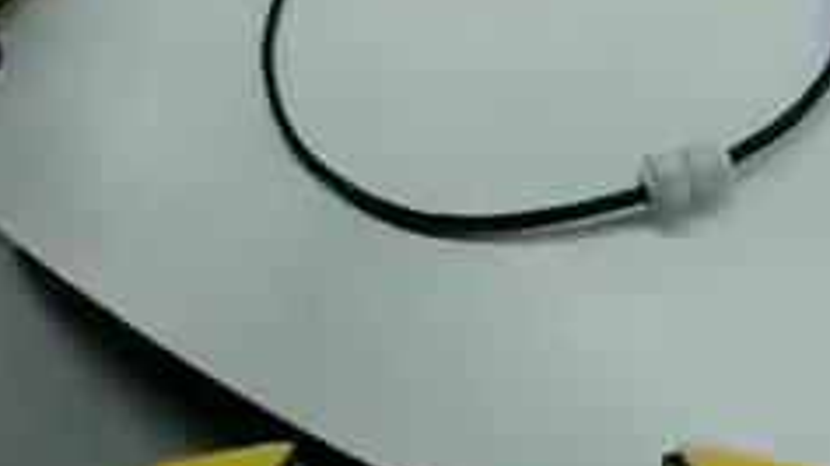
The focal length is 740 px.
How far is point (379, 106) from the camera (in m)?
0.350
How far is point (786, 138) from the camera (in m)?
0.268
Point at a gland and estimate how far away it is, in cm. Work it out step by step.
Position in the image: (688, 183)
Edges: (648, 192), (734, 172)
Size in pixels = sqrt((734 - 648)^2 + (192 - 172)^2) = 88 px
Actual size: about 3.3 cm
Distance = focal length * actual size / size in pixels = 740 * 3.3 / 88 = 27.8 cm
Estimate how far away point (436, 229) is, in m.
0.291
